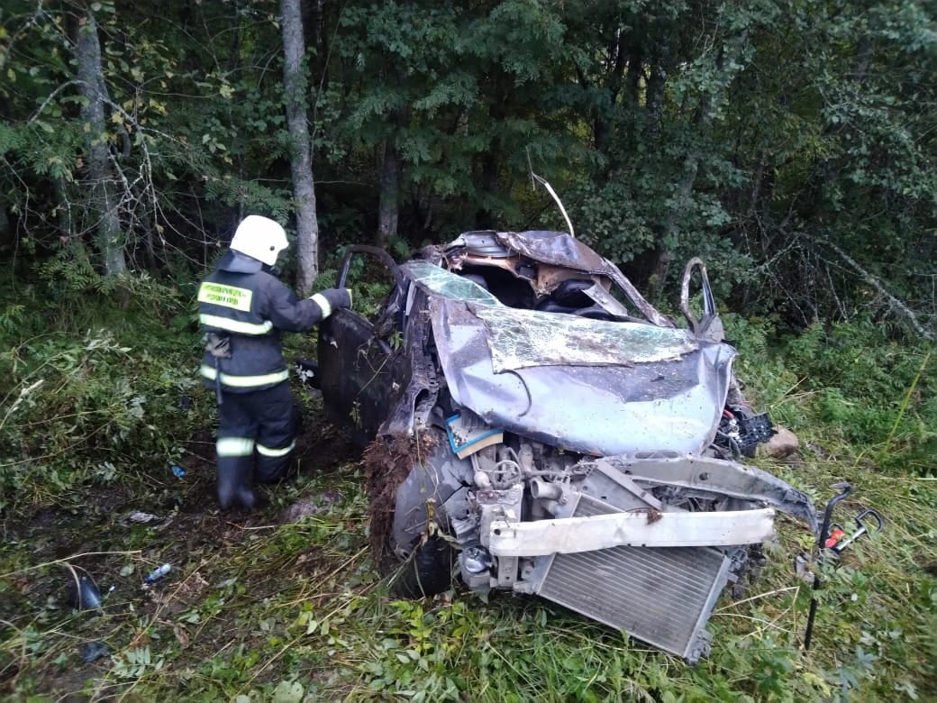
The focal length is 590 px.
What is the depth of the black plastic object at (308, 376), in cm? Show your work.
Endpoints: (312, 361), (312, 388)
True span ≈ 18.6 cm
Apparent span = 388 - 361 = 27 px
Distance = focal length * true span / apparent span = 590 * 18.6 / 27 = 406.4 cm
